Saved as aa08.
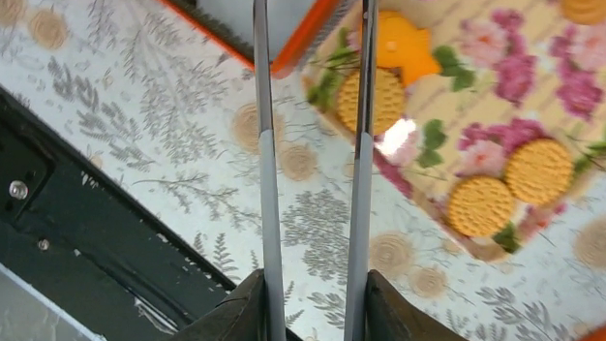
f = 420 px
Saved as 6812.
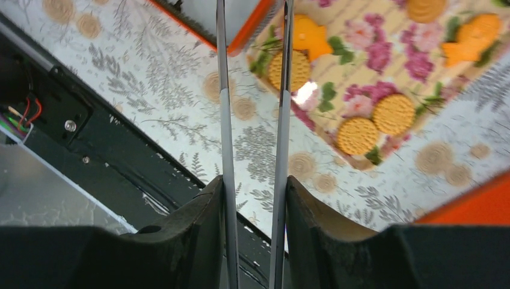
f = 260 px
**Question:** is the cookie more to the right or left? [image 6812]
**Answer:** Right.

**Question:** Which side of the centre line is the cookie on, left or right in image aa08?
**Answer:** Right.

